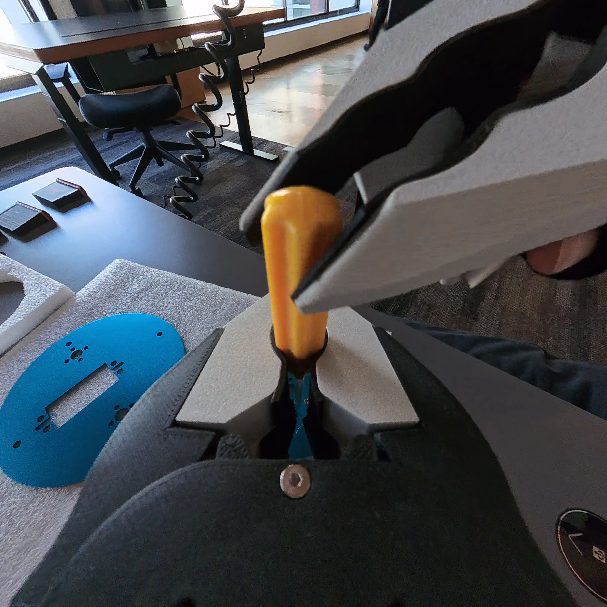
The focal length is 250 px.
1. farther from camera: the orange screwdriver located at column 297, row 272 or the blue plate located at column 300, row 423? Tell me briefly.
The blue plate lies farther out.
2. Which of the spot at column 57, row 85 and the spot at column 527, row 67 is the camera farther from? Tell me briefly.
The spot at column 57, row 85, by depth.
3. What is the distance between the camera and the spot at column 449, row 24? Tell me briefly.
6.1 centimetres, roughly.
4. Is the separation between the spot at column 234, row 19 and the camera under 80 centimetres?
No.
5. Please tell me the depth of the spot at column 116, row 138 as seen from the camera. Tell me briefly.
It's about 229.2 centimetres away.
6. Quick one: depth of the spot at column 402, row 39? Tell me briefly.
Estimated at 6.3 centimetres.
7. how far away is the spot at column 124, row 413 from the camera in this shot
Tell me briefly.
Roughly 16.8 centimetres from the viewpoint.
